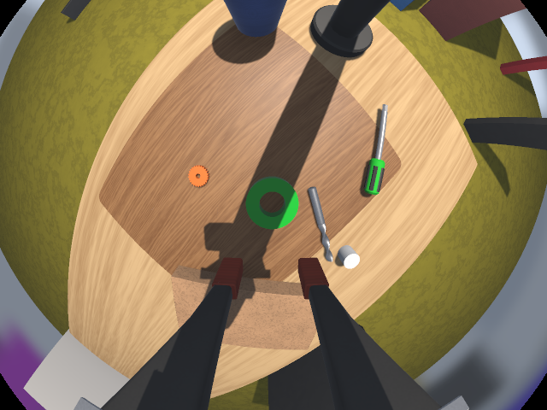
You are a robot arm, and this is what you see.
For this image, determine the depth of the gear located at (x=202, y=174). (in cm)
Answer:
24.1 cm
The screwdriver located at (x=376, y=163) is how far from the camera, in cm?
Answer:
23.3 cm
How far from the camera would you say pixel (x=318, y=348) is, in cm?
Answer:
102.4 cm
